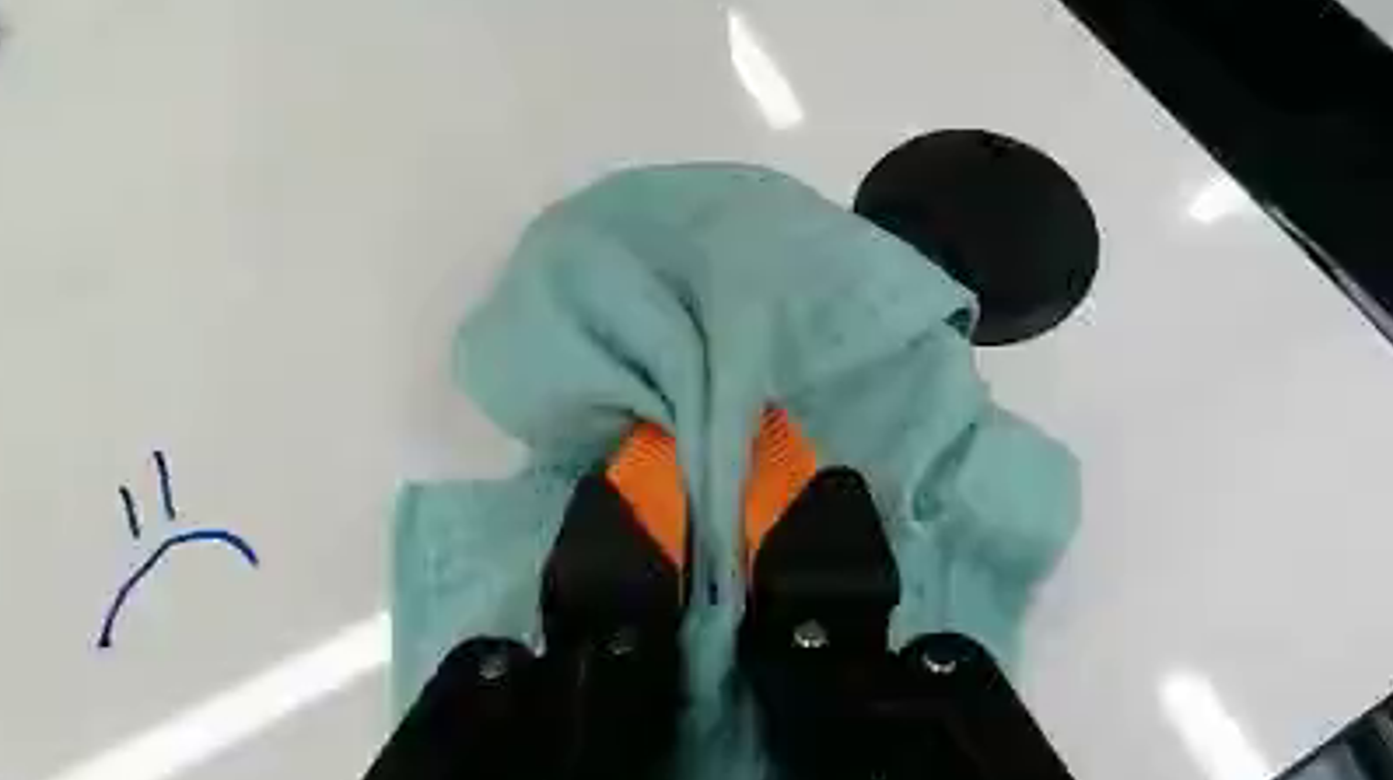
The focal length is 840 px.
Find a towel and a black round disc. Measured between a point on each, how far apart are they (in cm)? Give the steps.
Towel: pixel (687, 295), depth ≈ 19.4 cm
Black round disc: pixel (992, 208), depth ≈ 31.3 cm
Gap in the image plane ≈ 11.6 cm
Depth gap = 31.3 - 19.4 = 11.9 cm
Straight-line distance = √(gap in the image plane² + depth gap²) = √(11.6² + 11.9²) = 16.6 cm
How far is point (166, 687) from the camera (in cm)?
26.1
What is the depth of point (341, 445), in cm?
29.1
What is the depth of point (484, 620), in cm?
17.5
